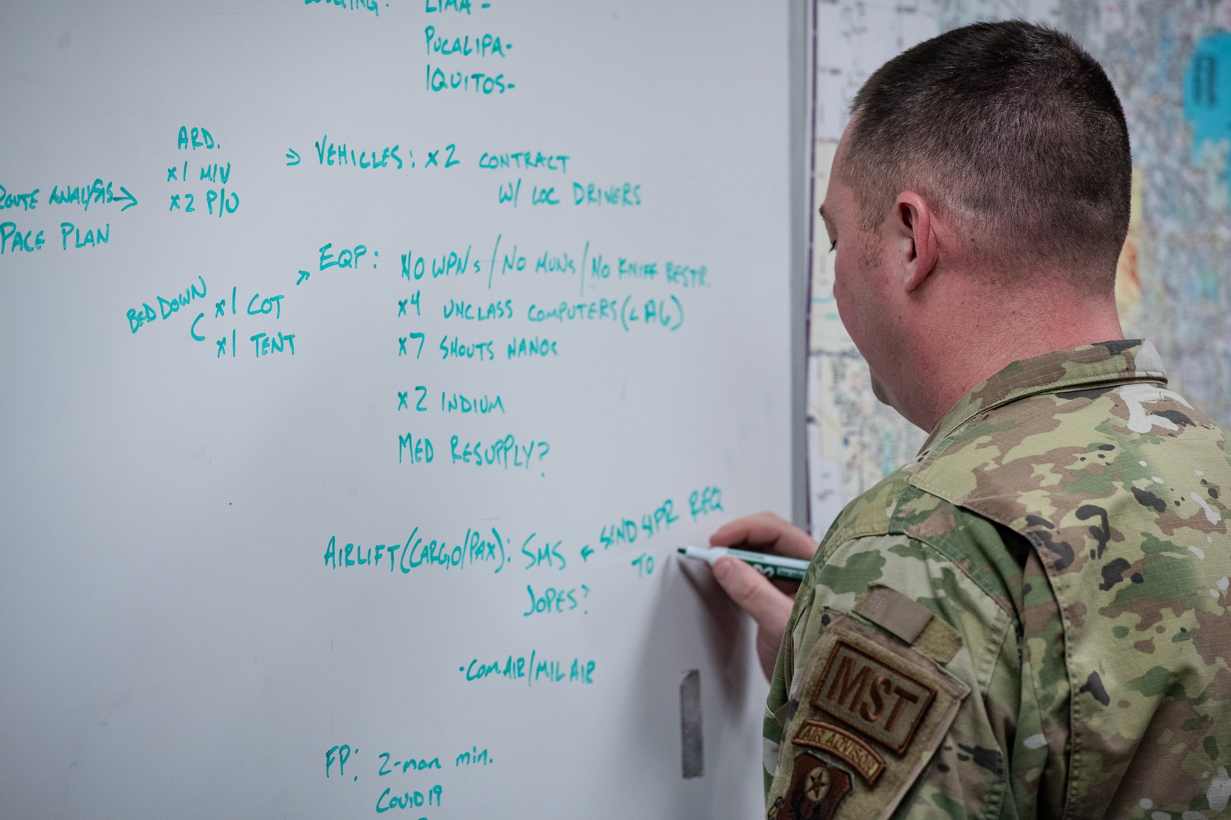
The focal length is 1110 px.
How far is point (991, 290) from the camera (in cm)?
69.4
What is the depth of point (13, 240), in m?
0.717
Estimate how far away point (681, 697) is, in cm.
92.9
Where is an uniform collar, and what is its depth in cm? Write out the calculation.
Location: (1055, 378)
Opposite edges: (919, 449), (1153, 349)
Span in the image = √((1153 - 919)² + (449 - 349)²) = 254 px
Real span ≈ 15.5 cm
Depth = focal length · real span / span in the image = 1110 · 15.5 / 254 = 67.7 cm
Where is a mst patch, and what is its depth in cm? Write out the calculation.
Location: (871, 694)
Opposite edges: (825, 666), (918, 723)
Span in the image = √((918 - 825)² + (723 - 666)²) = 109 px
Real span ≈ 5.9 cm
Depth = focal length · real span / span in the image = 1110 · 5.9 / 109 = 60.1 cm
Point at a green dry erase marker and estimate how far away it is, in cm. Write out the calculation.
Location: (753, 560)
Opposite edges: (679, 548), (804, 570)
Span in the image = √((804 - 679)² + (570 - 548)²) = 127 px
Real span ≈ 10.4 cm
Depth = focal length · real span / span in the image = 1110 · 10.4 / 127 = 90.9 cm
